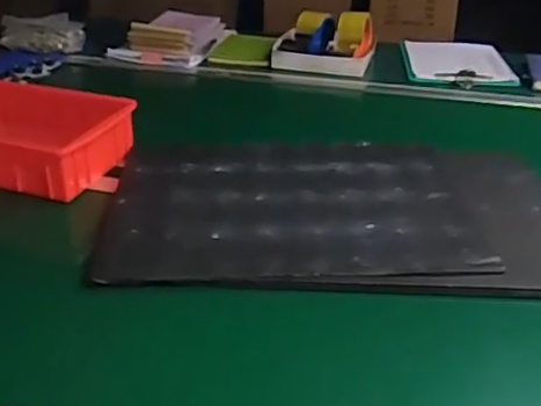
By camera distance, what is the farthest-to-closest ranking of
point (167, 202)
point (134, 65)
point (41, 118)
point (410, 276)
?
point (134, 65)
point (41, 118)
point (167, 202)
point (410, 276)

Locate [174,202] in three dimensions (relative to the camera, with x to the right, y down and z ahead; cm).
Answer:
(-13.0, -0.1, 88.3)

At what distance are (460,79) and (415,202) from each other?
1.757ft

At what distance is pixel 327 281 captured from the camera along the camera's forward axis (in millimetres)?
750

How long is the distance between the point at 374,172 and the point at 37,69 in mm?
807

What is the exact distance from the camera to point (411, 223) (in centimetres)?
83.8

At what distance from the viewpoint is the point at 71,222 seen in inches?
37.12

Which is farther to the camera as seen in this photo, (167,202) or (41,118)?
(41,118)

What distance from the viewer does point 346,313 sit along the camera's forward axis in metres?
0.748

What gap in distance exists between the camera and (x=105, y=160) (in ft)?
3.183

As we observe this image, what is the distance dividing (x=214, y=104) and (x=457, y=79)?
536mm

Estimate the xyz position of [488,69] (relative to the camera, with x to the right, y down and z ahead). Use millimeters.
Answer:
(448, -275, 1351)

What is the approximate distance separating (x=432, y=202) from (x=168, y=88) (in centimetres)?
80.9

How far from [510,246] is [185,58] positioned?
0.834 meters

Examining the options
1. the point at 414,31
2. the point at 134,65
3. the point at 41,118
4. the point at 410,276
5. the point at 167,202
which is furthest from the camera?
the point at 414,31

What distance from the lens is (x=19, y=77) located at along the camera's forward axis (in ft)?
4.416

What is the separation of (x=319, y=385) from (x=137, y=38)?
3.170 ft

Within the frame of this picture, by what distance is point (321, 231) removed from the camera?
0.822 meters

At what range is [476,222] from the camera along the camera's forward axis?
2.773ft

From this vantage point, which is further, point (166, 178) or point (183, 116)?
point (183, 116)

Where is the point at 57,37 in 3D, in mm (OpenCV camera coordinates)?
(-468, -363, 1428)

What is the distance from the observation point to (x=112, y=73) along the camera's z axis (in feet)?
4.968
